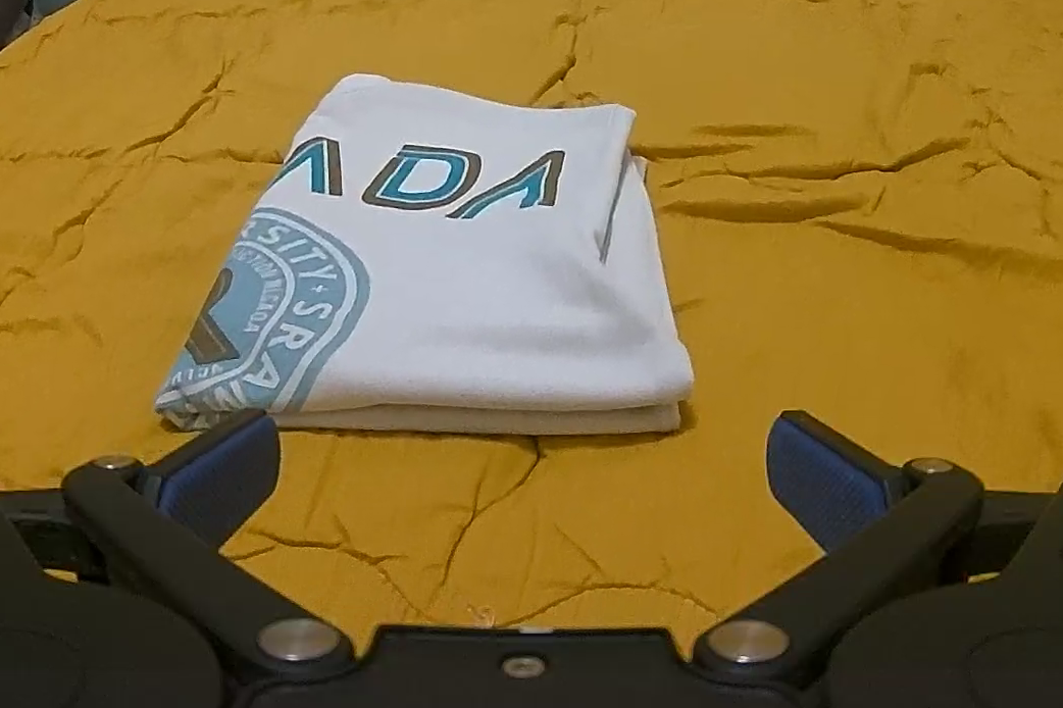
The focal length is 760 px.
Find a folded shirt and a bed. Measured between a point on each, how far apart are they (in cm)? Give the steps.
Folded shirt: at (460, 268), depth ≈ 39.3 cm
Bed: at (878, 115), depth ≈ 53.6 cm
Gap across the image ≈ 32.7 cm
Depth gap = 53.6 − 39.3 = 14.3 cm
Distance = √(gap across the image² + depth gap²) = √(32.7² + 14.3²) = 35.7 cm
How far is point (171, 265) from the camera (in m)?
0.458
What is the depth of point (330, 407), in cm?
33.0
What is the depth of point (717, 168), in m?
0.515
